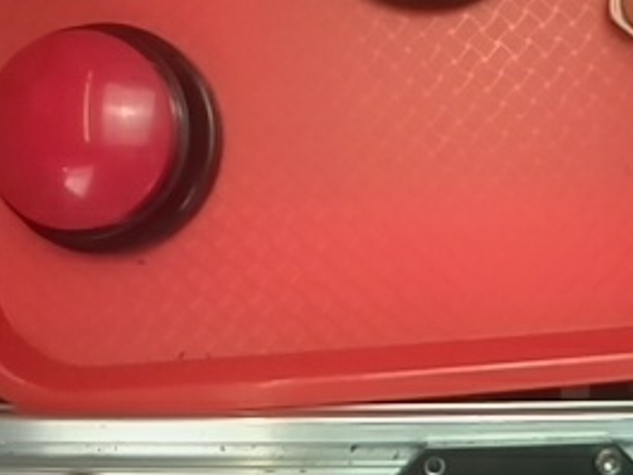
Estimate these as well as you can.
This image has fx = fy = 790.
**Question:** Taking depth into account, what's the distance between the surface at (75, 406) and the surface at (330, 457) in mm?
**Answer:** Approx. 96 mm

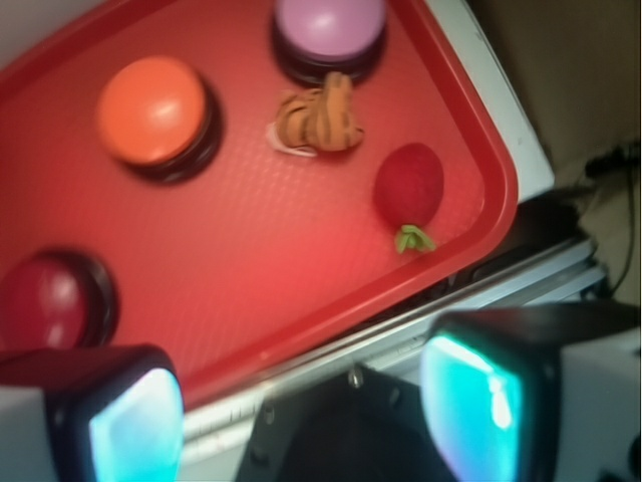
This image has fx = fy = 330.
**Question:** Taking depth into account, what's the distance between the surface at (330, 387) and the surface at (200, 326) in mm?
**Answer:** Approx. 102 mm

